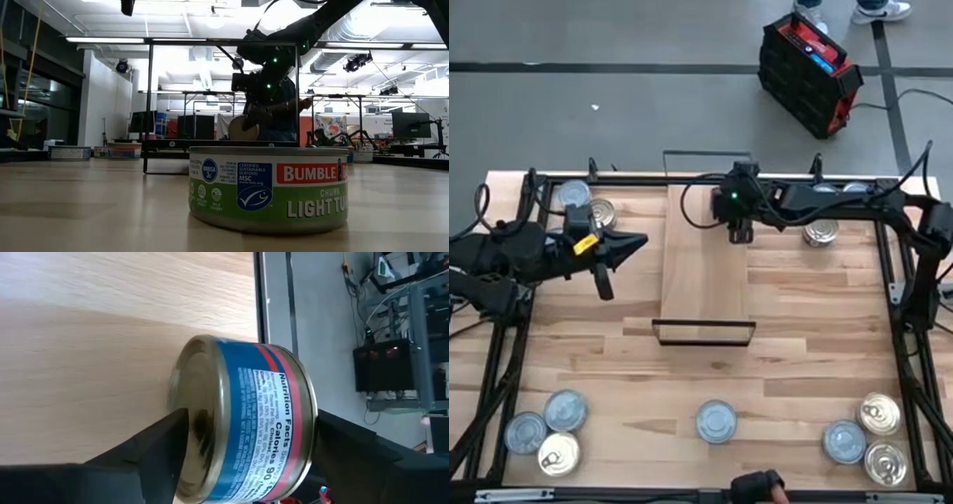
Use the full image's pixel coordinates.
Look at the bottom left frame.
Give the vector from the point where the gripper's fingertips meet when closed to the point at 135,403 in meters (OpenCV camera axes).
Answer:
(-0.066, -0.004, 0.027)

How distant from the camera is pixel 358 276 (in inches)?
99.61

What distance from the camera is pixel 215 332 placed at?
178 millimetres

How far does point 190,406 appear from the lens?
0.353ft

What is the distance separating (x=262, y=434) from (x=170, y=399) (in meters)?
0.067

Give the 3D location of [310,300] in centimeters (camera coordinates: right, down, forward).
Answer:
(69.6, -66.4, 191.9)

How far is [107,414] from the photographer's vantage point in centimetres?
12.6

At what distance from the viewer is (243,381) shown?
85 millimetres

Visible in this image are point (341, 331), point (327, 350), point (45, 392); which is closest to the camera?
point (45, 392)

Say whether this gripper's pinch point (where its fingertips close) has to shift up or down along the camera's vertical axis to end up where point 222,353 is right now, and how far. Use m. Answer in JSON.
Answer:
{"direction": "up", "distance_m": 0.029}

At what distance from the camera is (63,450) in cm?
11.3

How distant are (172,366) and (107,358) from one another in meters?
0.039

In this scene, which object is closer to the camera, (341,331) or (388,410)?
(341,331)

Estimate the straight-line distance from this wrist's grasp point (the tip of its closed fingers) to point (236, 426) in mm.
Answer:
30

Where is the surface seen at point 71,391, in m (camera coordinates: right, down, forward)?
(-0.081, 0.006, 0.117)

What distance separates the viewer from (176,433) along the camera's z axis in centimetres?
8.5

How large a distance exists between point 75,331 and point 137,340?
3.2 centimetres

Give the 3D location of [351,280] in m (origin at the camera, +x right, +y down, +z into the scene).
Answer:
(1.330, -1.063, 2.430)

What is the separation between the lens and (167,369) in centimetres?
15.1

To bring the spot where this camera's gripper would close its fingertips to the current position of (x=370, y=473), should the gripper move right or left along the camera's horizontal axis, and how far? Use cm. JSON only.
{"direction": "right", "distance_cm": 3.0}

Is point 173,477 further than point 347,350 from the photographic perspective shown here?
No

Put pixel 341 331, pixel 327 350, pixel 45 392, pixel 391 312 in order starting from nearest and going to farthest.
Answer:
pixel 45 392 → pixel 327 350 → pixel 341 331 → pixel 391 312

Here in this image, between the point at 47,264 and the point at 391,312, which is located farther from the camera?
the point at 391,312

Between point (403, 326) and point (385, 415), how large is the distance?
1030 millimetres

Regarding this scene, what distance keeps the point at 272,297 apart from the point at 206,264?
1.554 metres

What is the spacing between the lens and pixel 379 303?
2.504m

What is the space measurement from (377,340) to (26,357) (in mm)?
2984
